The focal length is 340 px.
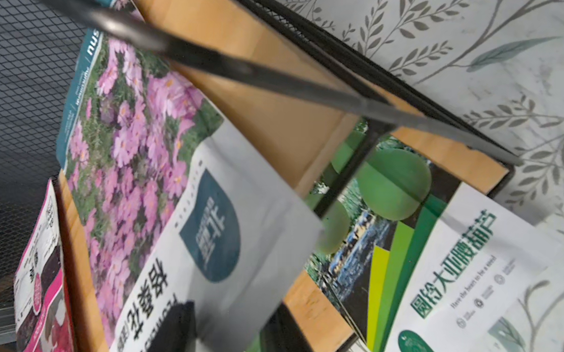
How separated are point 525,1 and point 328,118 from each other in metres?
0.19

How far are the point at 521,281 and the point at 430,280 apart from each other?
0.04 metres

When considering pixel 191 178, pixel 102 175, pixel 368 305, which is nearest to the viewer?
pixel 191 178

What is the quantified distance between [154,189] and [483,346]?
7.94 inches

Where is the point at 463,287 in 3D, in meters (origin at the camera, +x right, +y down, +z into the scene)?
(0.094, 0.053, 0.209)

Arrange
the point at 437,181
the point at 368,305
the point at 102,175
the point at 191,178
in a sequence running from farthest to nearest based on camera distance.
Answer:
the point at 368,305 → the point at 437,181 → the point at 102,175 → the point at 191,178

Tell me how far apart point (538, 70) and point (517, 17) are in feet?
0.10

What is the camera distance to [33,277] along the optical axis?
0.23 m

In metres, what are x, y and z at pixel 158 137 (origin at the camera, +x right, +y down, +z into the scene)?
(-0.046, -0.013, 0.120)

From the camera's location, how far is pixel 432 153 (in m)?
0.22

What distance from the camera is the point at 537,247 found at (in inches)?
7.39

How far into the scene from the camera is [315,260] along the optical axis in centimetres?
26.8

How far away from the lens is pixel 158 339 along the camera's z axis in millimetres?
76

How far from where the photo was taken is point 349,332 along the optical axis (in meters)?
0.26

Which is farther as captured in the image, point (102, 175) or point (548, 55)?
point (548, 55)

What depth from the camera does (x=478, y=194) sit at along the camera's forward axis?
204 millimetres

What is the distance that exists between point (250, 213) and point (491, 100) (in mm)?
187

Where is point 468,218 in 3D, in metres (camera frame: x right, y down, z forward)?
(0.098, 0.019, 0.206)

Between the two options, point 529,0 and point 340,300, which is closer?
point 529,0

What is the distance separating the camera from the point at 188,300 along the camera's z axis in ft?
0.32

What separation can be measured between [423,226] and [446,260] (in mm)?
19

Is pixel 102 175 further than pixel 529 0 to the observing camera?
No

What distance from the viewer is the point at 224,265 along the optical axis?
89 mm
